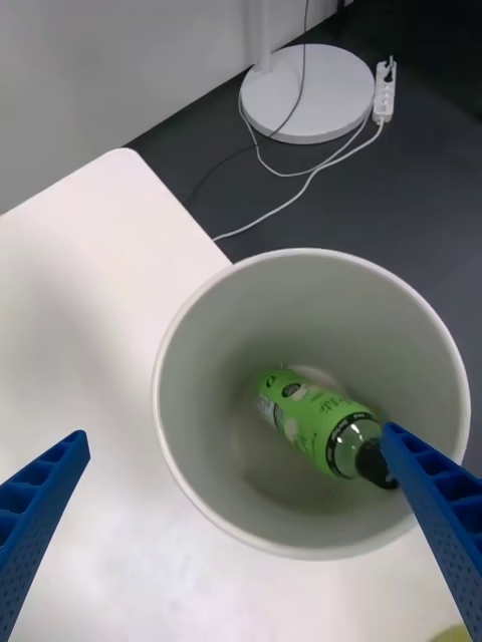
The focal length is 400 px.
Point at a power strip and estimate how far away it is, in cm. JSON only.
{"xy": [384, 101], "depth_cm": 162.4}
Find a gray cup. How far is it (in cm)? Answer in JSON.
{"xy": [372, 335], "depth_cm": 34.4}
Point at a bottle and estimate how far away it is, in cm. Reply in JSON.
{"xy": [336, 435], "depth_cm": 28.9}
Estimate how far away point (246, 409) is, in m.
0.474
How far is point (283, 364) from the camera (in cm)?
46.7
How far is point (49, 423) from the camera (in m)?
0.513
